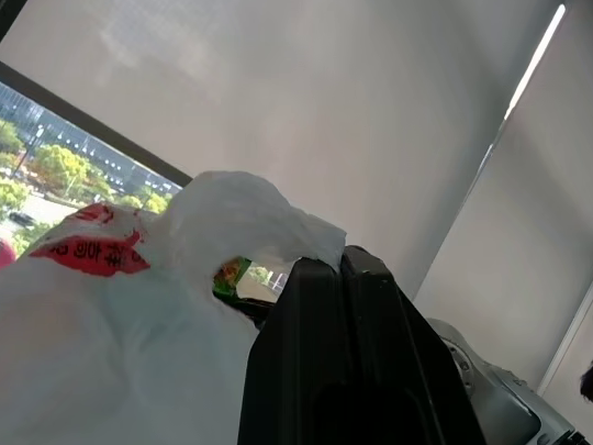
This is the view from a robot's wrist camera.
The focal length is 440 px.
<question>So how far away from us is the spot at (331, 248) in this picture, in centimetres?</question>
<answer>About 9.7 centimetres from the camera.</answer>
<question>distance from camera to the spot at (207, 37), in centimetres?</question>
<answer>About 91.9 centimetres.</answer>
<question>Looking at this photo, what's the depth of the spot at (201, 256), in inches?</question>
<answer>Around 5.1 inches.</answer>
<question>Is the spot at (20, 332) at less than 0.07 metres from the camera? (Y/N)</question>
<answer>N</answer>
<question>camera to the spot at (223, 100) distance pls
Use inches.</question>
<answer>It's roughly 38.6 inches from the lens.</answer>
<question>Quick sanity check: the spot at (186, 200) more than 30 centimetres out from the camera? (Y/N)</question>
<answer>N</answer>
